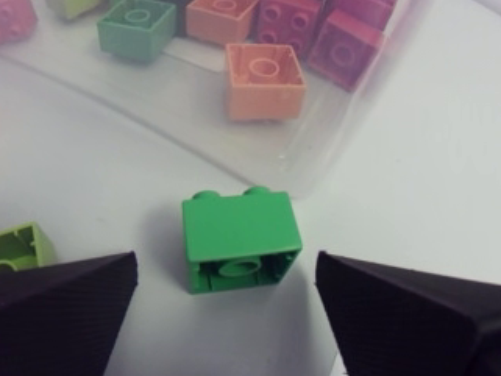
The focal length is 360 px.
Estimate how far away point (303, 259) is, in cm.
12.5
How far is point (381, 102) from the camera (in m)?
0.183
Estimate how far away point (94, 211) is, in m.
0.129
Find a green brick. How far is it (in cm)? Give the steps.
Location: (241, 237)
Opposite edges: (185, 243), (300, 235)
Span in the image = sqrt((300 - 185)^2 + (243 - 235)^2) = 115 px
Physical span ≈ 3.1 cm
Distance = focal length * physical span / span in the image = 360 * 3.1 / 115 = 9.7 cm
